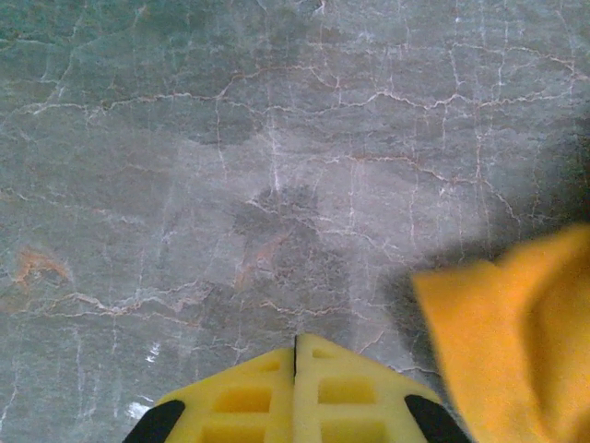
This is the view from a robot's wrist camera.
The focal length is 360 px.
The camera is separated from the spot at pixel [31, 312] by 12.6cm.
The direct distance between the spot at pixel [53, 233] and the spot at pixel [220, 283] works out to 6.1cm.
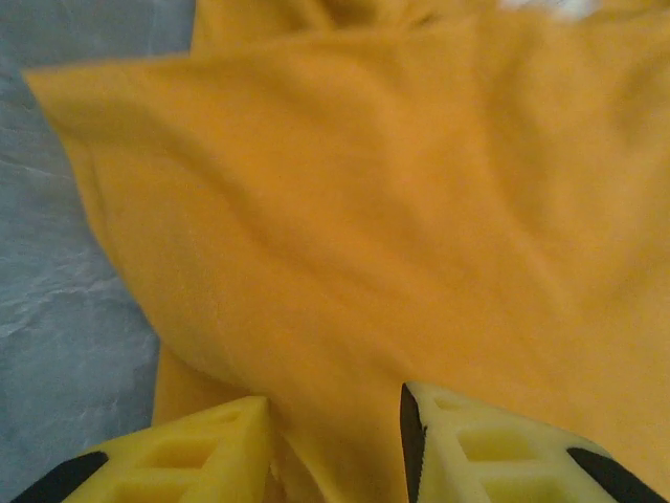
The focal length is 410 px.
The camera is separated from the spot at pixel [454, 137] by 16.6cm.
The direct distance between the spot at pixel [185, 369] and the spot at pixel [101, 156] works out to 7.2cm.
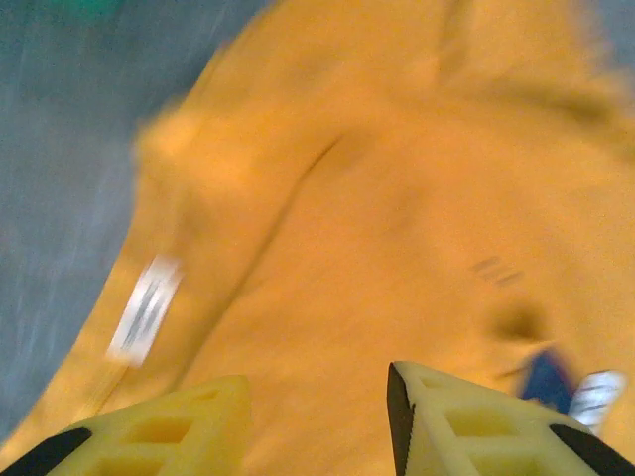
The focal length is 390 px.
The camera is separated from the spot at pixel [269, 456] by 19.8cm.
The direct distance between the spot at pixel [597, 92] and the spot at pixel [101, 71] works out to 28.5cm.
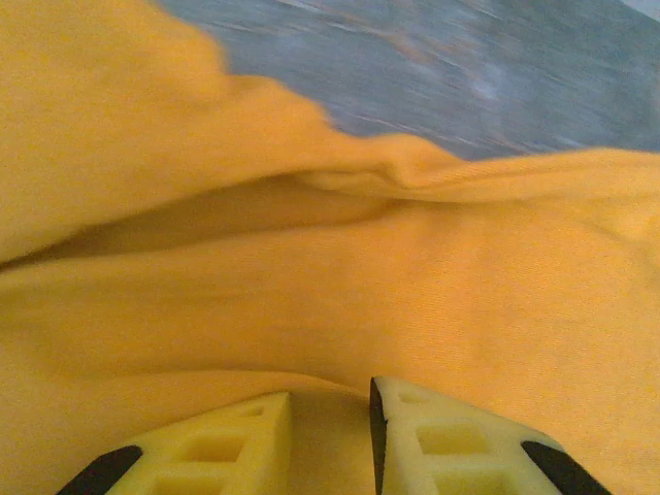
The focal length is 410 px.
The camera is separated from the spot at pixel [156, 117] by 9.5cm.
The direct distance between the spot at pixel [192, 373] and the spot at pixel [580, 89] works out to 14.6cm.
